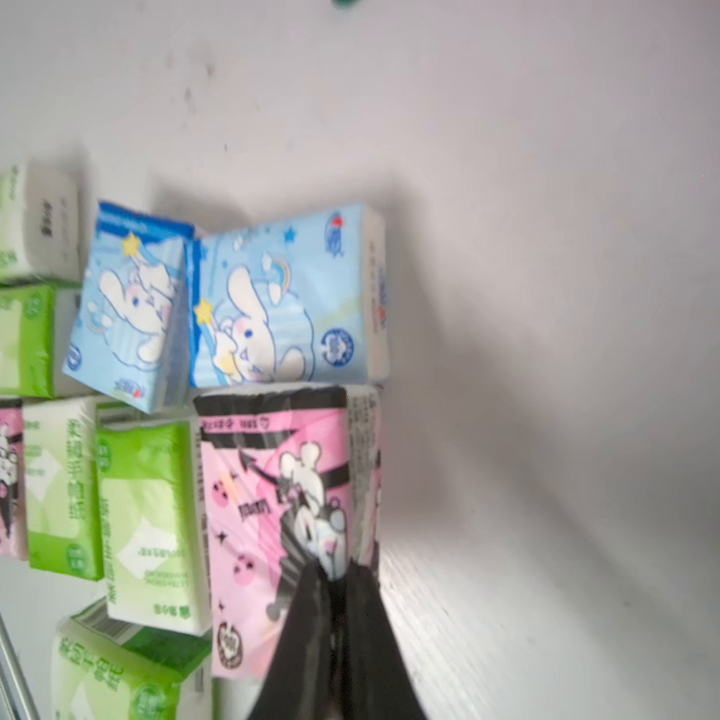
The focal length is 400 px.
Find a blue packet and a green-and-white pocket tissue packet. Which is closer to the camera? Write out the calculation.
Blue packet: pixel (285, 283), depth ≈ 12.5 cm
Green-and-white pocket tissue packet: pixel (18, 321), depth ≈ 18.7 cm
Depths: 12.5 < 18.7
Closer to the camera: blue packet
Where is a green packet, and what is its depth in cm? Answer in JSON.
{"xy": [146, 453], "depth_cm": 15.1}
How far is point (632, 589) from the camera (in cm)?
11.1
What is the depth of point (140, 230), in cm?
15.4
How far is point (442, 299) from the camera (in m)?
0.131
